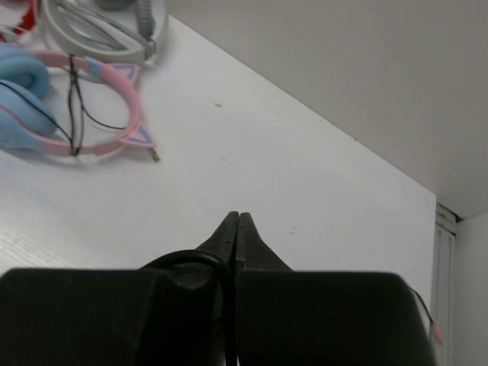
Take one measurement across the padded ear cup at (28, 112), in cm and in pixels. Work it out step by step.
Actual span ≈ 7.0 cm
Edges: (28, 90), (28, 147)
Span in the image = 147 − 90 = 57 px
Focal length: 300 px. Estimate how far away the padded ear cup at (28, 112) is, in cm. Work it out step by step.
Depth = focal length × actual span ÷ span in the image = 300 × 7.0 ÷ 57 = 36.8 cm
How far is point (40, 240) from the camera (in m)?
0.360
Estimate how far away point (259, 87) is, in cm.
63.4
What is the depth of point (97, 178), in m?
0.421
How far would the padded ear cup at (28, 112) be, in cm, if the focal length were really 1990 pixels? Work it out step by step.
Depth = focal length × actual span ÷ span in the image = 1990 × 7.0 ÷ 57 = 244.4 cm
